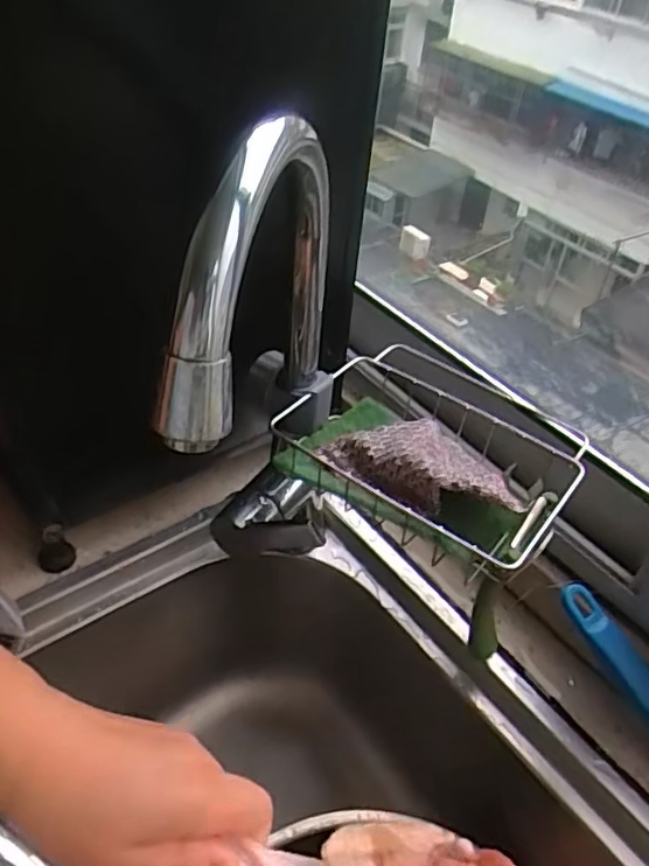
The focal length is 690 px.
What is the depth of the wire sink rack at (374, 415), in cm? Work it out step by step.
Opposite edges: (286, 407), (545, 547)
True size ~ 19.5 cm
Size in the image = sqrt((545 - 286)**2 + (547 - 407)**2) = 294 px
Distance from the camera = focal length * true size / size in the image = 690 * 19.5 / 294 = 45.8 cm
